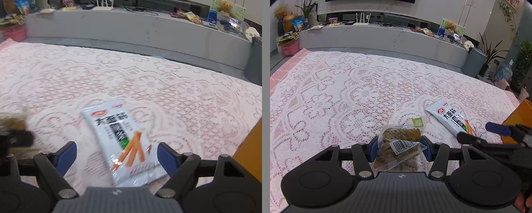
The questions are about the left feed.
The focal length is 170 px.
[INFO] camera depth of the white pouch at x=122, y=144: 191 mm.
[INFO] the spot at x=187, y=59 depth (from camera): 1424 mm.
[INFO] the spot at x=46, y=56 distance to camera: 380 mm.
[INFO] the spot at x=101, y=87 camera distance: 291 mm.
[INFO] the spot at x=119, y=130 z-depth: 210 mm.
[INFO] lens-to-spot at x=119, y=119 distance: 226 mm.
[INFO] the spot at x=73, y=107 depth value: 247 mm.
